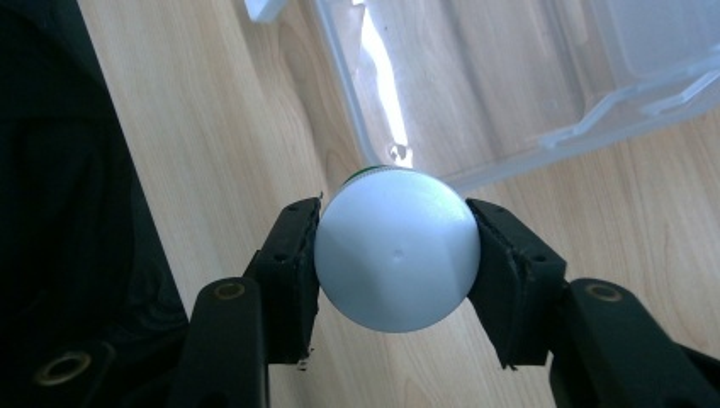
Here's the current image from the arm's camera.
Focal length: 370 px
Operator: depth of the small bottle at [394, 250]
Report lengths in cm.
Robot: 8.5 centimetres
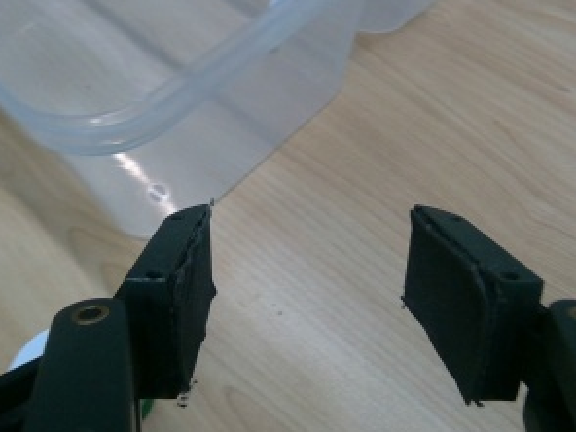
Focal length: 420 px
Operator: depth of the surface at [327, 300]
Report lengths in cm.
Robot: 21.3 centimetres
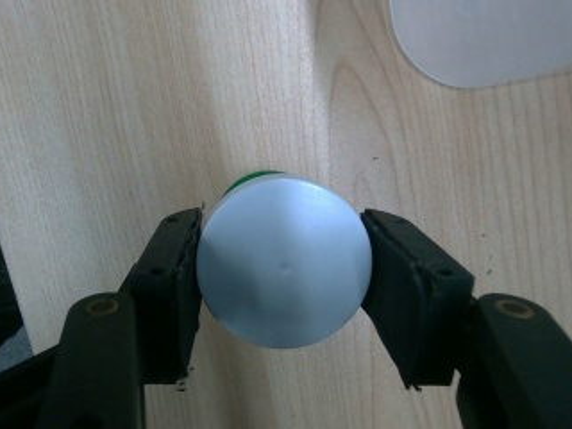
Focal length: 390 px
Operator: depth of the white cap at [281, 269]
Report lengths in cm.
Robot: 8.4 centimetres
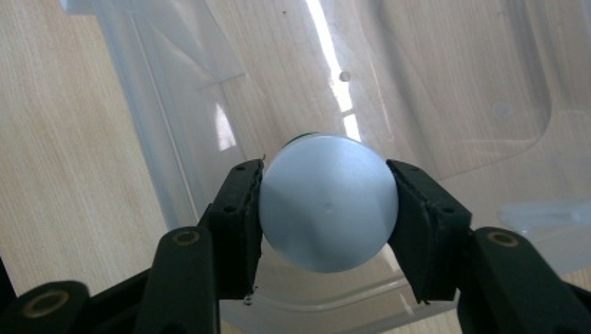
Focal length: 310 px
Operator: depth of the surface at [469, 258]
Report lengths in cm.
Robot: 6.8 centimetres
